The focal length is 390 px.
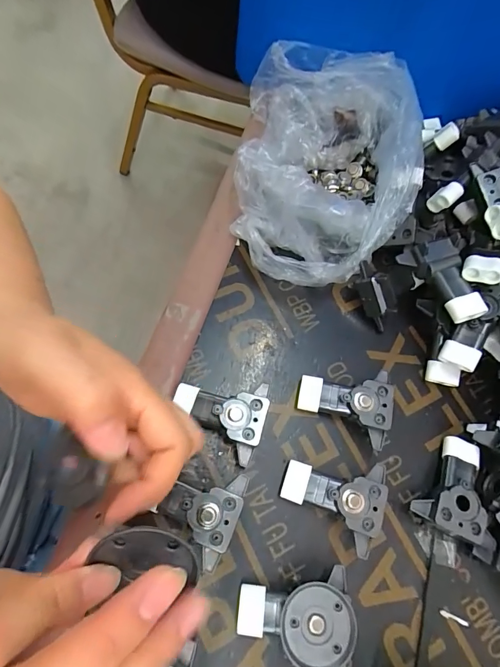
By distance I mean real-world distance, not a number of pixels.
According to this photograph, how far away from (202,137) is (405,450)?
45.74 inches

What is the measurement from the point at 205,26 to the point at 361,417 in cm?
76.3

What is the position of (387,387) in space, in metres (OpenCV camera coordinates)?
(0.099, 0.039, 0.279)

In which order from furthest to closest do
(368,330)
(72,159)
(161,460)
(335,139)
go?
(72,159) → (335,139) → (368,330) → (161,460)

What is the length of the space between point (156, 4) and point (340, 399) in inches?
32.34

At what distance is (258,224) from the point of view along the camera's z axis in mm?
317

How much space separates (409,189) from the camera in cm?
31.3

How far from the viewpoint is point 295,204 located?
28.0 cm

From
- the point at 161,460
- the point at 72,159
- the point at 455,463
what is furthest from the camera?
the point at 72,159

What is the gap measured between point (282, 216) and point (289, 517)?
219 millimetres

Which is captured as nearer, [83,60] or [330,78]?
[330,78]

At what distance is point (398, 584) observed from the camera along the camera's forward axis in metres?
0.26

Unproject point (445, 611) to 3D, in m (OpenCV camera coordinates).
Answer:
(0.129, 0.183, 0.254)

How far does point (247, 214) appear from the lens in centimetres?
31.2

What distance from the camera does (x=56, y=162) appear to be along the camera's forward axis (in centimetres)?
131.5

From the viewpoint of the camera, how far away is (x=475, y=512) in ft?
0.83

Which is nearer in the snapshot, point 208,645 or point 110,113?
point 208,645

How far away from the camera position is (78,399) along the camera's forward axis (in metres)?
0.15

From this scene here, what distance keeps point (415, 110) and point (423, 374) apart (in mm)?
218

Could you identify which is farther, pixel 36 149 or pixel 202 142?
pixel 36 149

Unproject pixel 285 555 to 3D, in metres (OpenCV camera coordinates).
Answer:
(0.024, 0.147, 0.255)

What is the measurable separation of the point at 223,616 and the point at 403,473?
155 mm

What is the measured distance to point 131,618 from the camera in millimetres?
117
